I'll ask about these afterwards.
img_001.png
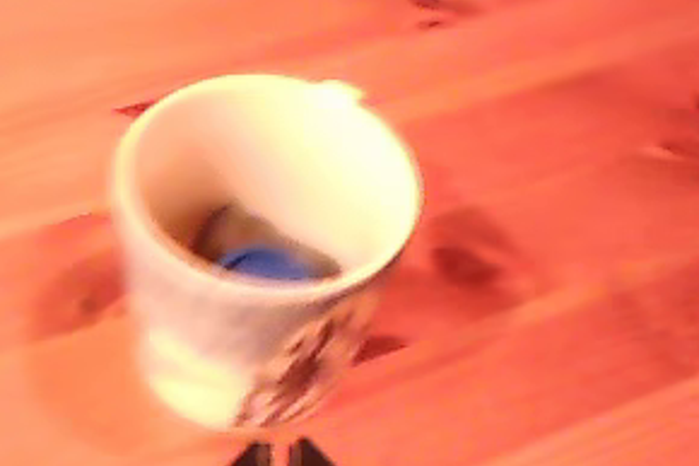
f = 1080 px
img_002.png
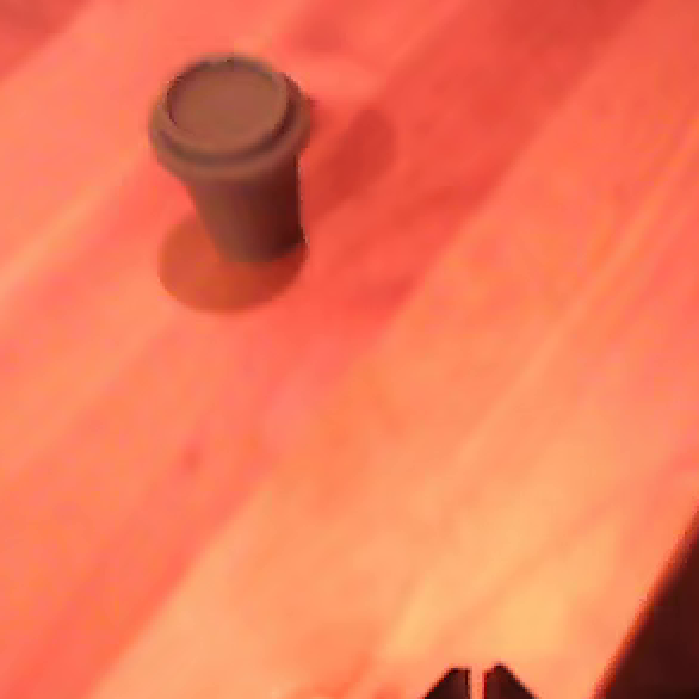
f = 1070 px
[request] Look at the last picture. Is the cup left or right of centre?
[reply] left
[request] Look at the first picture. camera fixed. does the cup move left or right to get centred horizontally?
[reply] right
